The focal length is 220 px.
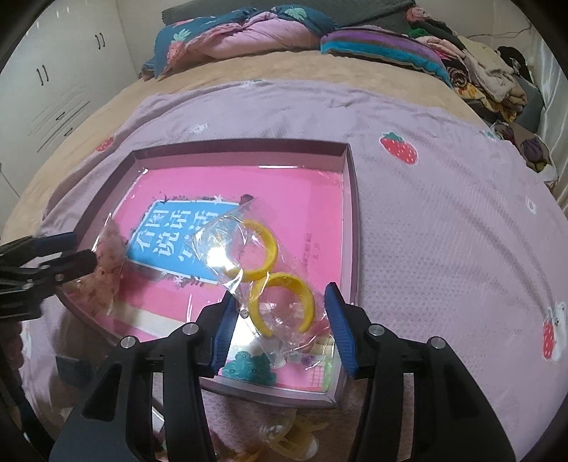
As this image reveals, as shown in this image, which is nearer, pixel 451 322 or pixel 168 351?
pixel 168 351

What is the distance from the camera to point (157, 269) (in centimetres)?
17.7

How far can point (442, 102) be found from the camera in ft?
1.304

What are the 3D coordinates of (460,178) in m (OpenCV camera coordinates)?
(0.239, -0.073, 0.211)

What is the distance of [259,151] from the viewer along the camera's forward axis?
9.14 inches

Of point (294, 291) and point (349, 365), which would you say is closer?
point (349, 365)

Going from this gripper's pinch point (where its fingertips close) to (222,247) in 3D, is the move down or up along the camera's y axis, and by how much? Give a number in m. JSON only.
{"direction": "up", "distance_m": 0.028}

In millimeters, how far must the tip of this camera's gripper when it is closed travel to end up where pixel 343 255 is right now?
64

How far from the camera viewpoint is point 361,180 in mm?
218

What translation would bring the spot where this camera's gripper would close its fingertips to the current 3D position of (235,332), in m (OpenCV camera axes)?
(-0.035, 0.035, 0.015)

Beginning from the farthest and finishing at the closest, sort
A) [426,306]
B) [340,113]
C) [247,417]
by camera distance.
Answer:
[340,113]
[426,306]
[247,417]

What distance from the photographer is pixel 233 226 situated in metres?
0.125

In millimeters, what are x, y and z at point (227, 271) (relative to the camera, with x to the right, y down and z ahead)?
(-30, 21, 115)

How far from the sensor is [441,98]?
16.50 inches

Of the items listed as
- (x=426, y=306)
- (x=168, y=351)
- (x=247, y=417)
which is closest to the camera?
(x=168, y=351)

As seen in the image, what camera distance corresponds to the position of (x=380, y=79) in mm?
475

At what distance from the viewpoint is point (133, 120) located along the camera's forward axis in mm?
373

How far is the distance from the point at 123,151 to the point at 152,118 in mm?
129

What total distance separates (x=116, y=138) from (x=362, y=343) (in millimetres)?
529

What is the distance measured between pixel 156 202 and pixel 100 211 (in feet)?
0.297

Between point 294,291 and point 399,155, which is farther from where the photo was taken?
point 399,155

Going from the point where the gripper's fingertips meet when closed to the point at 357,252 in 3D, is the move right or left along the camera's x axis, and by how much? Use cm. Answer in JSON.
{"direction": "right", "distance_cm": 5.1}

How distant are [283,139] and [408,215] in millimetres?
150

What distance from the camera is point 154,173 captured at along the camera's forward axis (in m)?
0.265

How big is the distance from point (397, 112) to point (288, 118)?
210 millimetres

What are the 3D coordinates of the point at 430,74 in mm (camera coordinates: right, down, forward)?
(661, -707, 597)

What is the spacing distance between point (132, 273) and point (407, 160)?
0.339m
